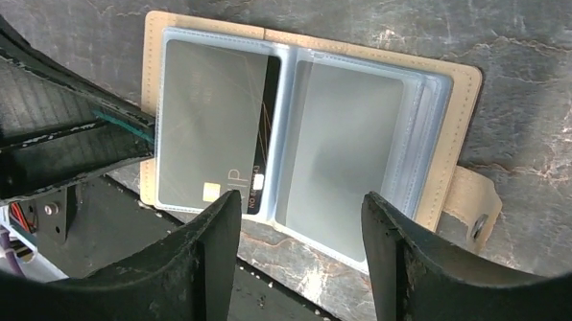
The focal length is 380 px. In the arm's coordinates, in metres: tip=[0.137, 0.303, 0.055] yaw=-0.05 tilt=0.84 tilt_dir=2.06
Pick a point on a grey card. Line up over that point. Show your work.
Grey card: at (206, 126)
Where the gripper would land: (335, 181)
Error right in the image ≈ -0.062 m
Error up in the image ≈ 0.025 m
Image right, in the arm's axes = (cos(yaw), sin(yaw)) = (cos(-0.05), sin(-0.05)) = (0.999, -0.050)
Image up, in the arm's axes = (-sin(yaw), cos(yaw)) = (0.050, 0.999)
Move = error right * image right + error up * image up = -0.062 * (0.999, -0.050) + 0.025 * (0.050, 0.999) = (-0.061, 0.028) m
Goal = tip + move = (0.137, 0.303) + (-0.061, 0.028) = (0.076, 0.331) m
Length of the move = sqrt((-0.061)^2 + 0.028^2) = 0.067 m
Already lined up (within 0.02 m)? 0.067 >= 0.02, so no
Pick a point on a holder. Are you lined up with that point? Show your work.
Holder: at (451, 135)
Where the gripper would land: (335, 181)
Error right in the image ≈ 0.050 m
Error up in the image ≈ 0.024 m
Image right, in the arm's axes = (cos(yaw), sin(yaw)) = (cos(-0.05), sin(-0.05)) = (0.999, -0.050)
Image up, in the arm's axes = (-sin(yaw), cos(yaw)) = (0.050, 0.999)
Move = error right * image right + error up * image up = 0.050 * (0.999, -0.050) + 0.024 * (0.050, 0.999) = (0.051, 0.021) m
Goal = tip + move = (0.137, 0.303) + (0.051, 0.021) = (0.188, 0.324) m
Length of the move = sqrt(0.051^2 + 0.021^2) = 0.055 m
Lined up (within 0.02 m)? 0.055 >= 0.02, so no
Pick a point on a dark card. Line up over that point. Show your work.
Dark card: at (268, 130)
Where the gripper would land: (335, 181)
Error right in the image ≈ -0.037 m
Error up in the image ≈ 0.022 m
Image right, in the arm's axes = (cos(yaw), sin(yaw)) = (cos(-0.05), sin(-0.05)) = (0.999, -0.050)
Image up, in the arm's axes = (-sin(yaw), cos(yaw)) = (0.050, 0.999)
Move = error right * image right + error up * image up = -0.037 * (0.999, -0.050) + 0.022 * (0.050, 0.999) = (-0.036, 0.024) m
Goal = tip + move = (0.137, 0.303) + (-0.036, 0.024) = (0.101, 0.327) m
Length of the move = sqrt((-0.036)^2 + 0.024^2) = 0.043 m
Already lined up (within 0.02 m)? 0.043 >= 0.02, so no
